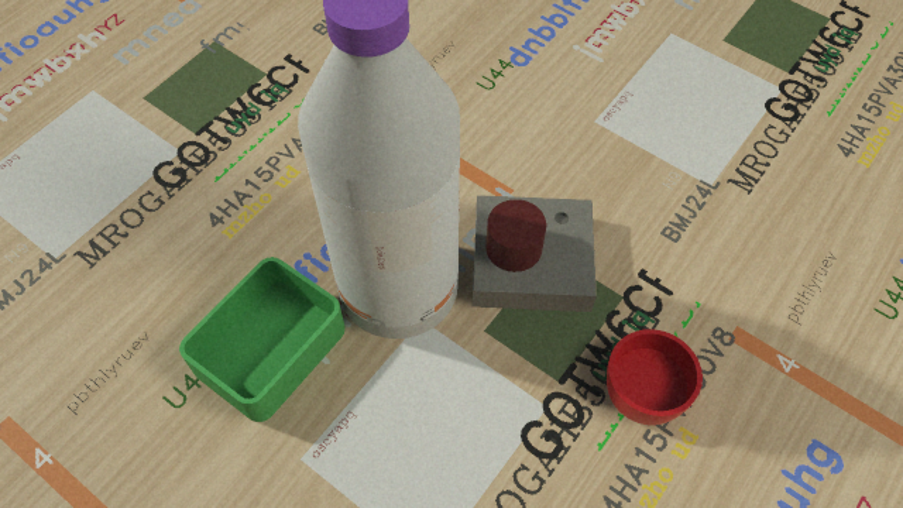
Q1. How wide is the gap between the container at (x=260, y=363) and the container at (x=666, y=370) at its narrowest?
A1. ~142 mm

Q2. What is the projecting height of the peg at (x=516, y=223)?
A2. ~24 mm

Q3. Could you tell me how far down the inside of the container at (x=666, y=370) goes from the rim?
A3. ~16 mm

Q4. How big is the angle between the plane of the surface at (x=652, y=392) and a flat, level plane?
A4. ~0 degrees

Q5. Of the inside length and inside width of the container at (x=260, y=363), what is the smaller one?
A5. ~50 mm

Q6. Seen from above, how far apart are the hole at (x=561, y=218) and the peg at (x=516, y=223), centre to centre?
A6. ~34 mm

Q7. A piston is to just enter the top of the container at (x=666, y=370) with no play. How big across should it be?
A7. ~42 mm

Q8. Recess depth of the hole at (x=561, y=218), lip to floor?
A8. ~3 mm

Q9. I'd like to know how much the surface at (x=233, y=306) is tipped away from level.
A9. ~89 degrees

